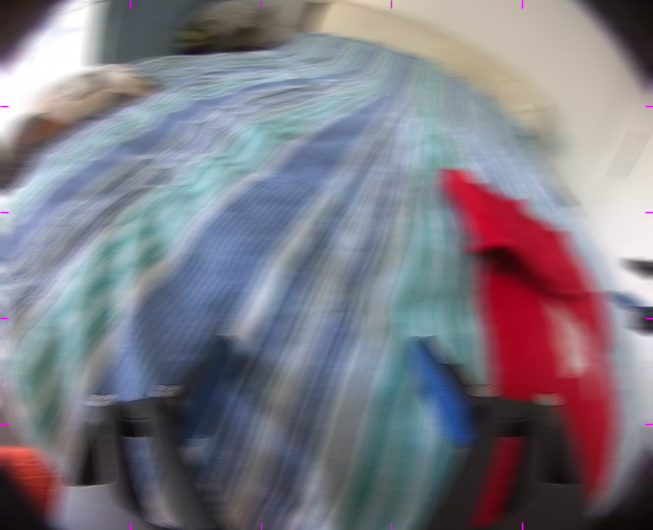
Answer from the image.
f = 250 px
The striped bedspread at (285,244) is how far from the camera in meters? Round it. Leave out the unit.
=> 0.16
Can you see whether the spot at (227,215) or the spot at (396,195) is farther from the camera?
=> spot at (396,195)
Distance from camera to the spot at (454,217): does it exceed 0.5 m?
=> nope
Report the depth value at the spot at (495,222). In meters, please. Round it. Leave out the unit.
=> 0.22
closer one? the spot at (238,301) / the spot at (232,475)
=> spot at (232,475)
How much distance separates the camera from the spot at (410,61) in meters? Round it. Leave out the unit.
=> 1.00
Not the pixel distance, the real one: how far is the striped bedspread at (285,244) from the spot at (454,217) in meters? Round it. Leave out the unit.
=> 0.19
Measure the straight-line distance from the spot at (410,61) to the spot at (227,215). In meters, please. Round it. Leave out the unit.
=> 1.53
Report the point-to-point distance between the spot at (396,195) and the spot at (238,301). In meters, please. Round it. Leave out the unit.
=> 0.18
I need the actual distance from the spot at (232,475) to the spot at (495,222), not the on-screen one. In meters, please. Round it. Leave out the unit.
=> 0.30
